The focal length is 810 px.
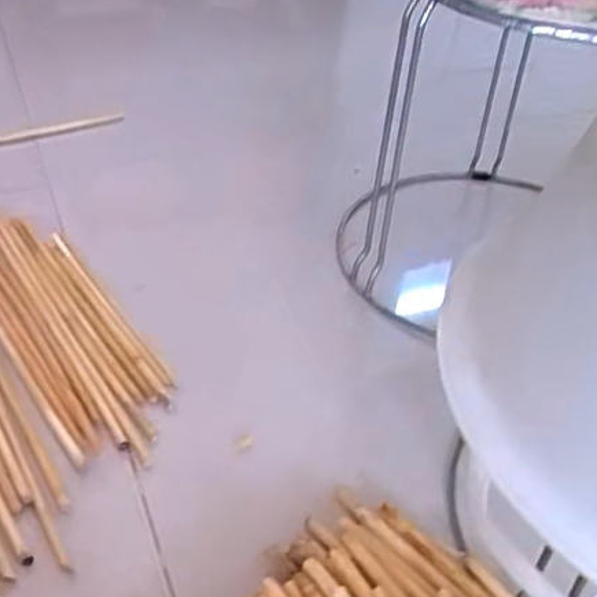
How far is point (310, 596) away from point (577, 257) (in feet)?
0.869

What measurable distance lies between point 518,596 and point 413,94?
572 mm

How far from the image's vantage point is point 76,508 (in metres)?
0.620

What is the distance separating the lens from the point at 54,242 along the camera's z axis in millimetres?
876

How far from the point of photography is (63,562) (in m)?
0.579

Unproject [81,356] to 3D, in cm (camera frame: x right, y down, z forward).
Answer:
(-20.2, 5.4, 75.8)

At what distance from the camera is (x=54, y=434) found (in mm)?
678

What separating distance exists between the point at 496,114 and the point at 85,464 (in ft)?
2.013

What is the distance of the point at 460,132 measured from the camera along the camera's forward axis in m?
1.006

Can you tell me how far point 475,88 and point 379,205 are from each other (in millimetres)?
252

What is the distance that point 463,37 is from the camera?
787mm

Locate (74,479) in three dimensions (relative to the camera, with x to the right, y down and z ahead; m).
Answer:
(-0.179, 0.145, 0.646)

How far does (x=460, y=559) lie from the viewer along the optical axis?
57.4 cm

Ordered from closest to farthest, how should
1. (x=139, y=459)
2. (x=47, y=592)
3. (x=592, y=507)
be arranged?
(x=592, y=507) < (x=47, y=592) < (x=139, y=459)

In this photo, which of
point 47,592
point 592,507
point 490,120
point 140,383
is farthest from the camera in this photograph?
point 490,120

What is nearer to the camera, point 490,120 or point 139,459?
point 139,459

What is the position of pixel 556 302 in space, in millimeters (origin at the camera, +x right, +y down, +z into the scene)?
(149, 2, 465)

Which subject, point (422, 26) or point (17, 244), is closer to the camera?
point (422, 26)

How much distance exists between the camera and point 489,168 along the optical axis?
109.5cm

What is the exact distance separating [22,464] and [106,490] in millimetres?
72

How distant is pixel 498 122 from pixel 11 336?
60.2cm

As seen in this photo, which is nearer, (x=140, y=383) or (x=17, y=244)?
(x=140, y=383)

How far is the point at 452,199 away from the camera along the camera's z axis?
3.805ft
